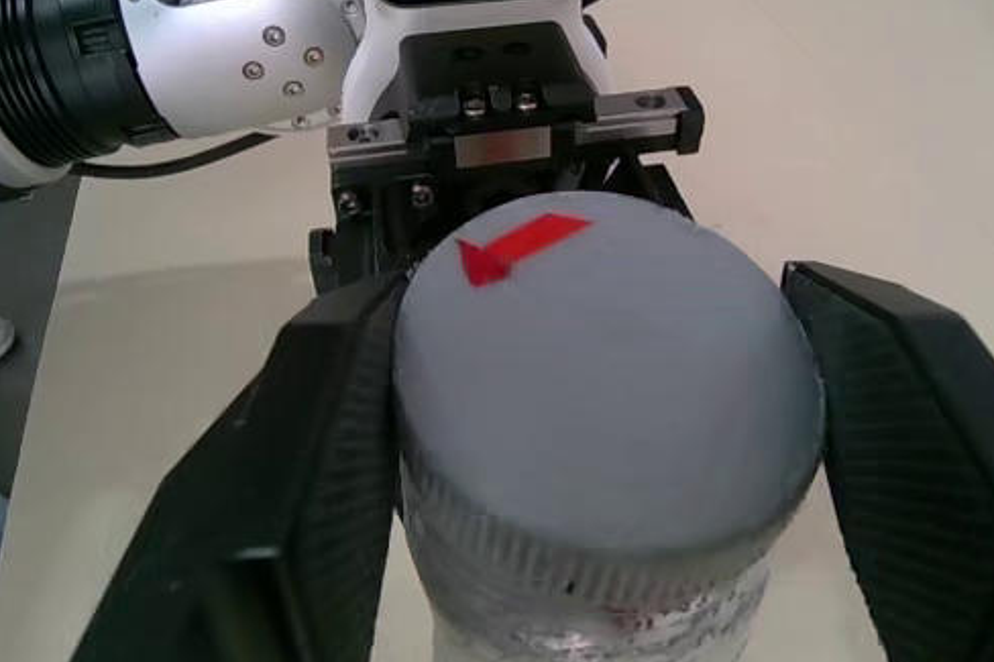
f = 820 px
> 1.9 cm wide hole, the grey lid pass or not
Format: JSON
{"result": false}
